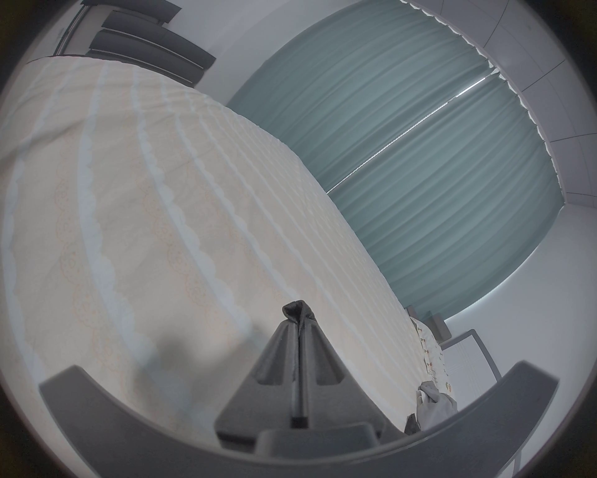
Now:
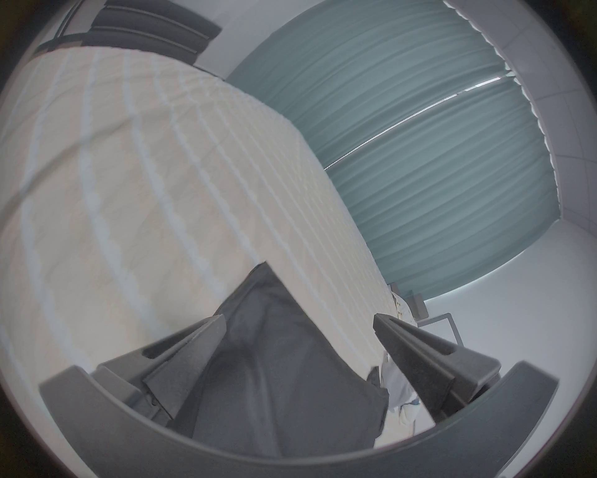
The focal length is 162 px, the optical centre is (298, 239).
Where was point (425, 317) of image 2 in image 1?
[448, 338]
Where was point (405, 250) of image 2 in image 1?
[418, 269]
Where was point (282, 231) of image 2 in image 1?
[286, 270]
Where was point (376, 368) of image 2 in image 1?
[412, 416]
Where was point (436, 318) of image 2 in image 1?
[460, 337]
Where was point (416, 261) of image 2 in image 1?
[431, 280]
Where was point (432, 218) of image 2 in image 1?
[442, 233]
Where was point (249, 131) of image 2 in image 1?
[241, 148]
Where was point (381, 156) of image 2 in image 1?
[384, 174]
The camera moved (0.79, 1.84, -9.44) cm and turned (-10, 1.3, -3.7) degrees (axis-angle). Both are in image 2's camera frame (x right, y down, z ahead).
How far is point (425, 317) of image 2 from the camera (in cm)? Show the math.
Match in image 1: (448, 338)
Lens distortion: too large to triangulate
Depth ≈ 121.4 cm
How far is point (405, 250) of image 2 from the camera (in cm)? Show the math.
Match in image 1: (418, 269)
Lens distortion: too large to triangulate
Depth ≈ 137.6 cm
